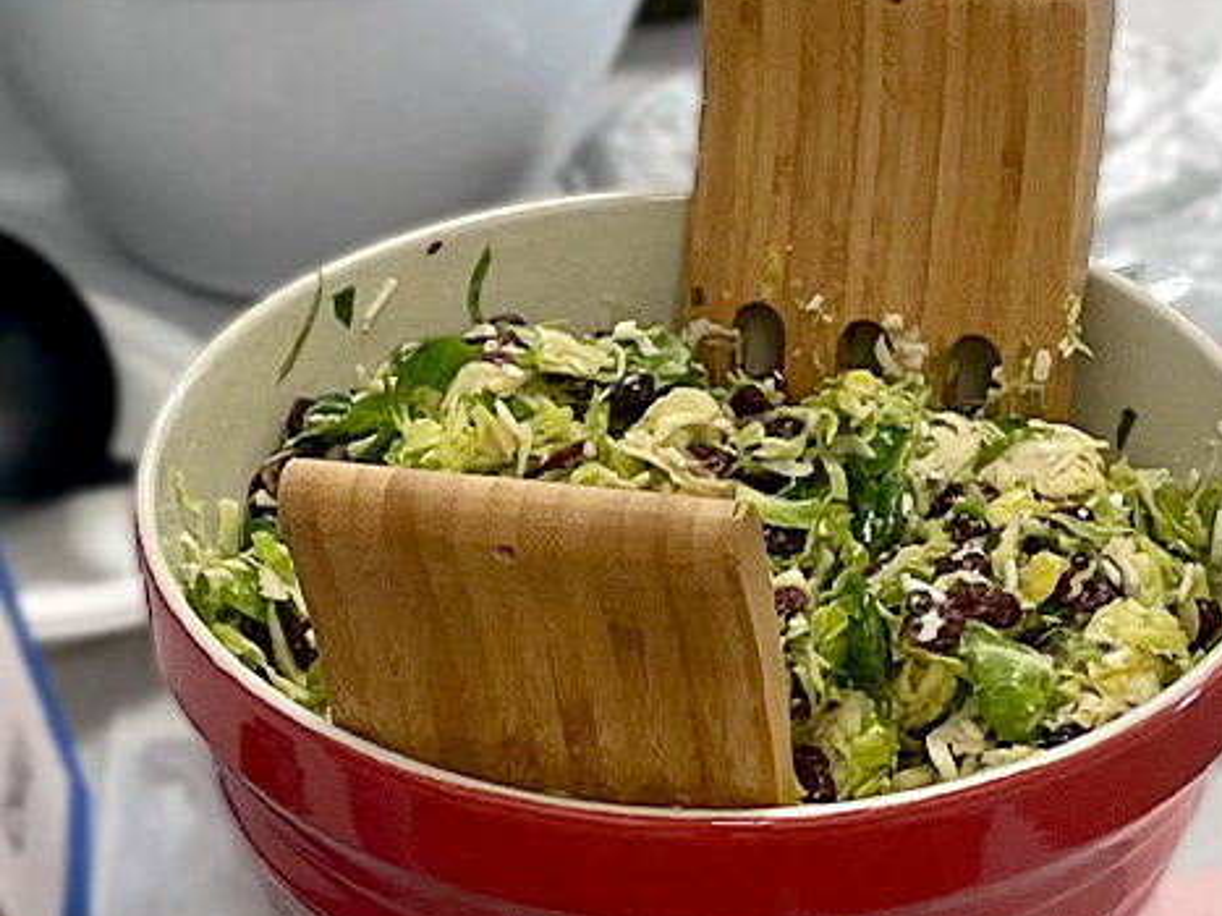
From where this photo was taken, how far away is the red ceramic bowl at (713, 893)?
70.0 cm

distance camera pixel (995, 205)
76.1 cm

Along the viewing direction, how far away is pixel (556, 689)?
68.2 cm

